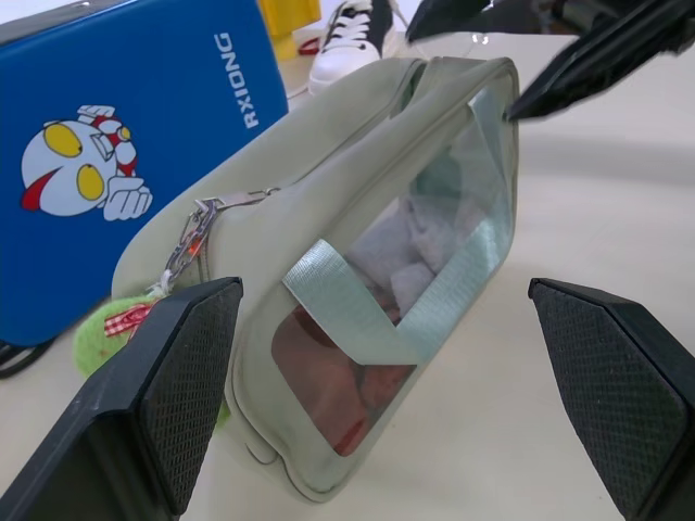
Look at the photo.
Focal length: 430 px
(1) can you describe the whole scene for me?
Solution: a pale sage bag with a see-through panel and light teal straps lies on a white tabletop, with some soft-looking items visible inside. to its left is a blue item printed with a red and silver cartoon figure, and behind it are a black and white sneaker and something yellow. black gripper parts show at the lower corners, and another black gripper reaches in at the top right.
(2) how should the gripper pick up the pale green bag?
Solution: grip it gently but firmly across its soft body, keeping clear of the dangling keychain so it doesn't snag.
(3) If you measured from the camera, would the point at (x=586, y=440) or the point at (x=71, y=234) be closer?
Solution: The point at (x=586, y=440)
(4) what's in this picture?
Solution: a pale green bag with a clear window and a fuzzy green keychain sits on a white surface between black gripper jaws, next to a blue item with a cartoon character on it.
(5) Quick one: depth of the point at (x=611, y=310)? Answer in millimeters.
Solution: About 75 mm
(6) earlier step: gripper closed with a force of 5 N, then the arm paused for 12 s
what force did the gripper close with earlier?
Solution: it closed with a force of 5 N.
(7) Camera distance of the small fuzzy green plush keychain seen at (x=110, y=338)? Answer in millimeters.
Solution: About 162 mm
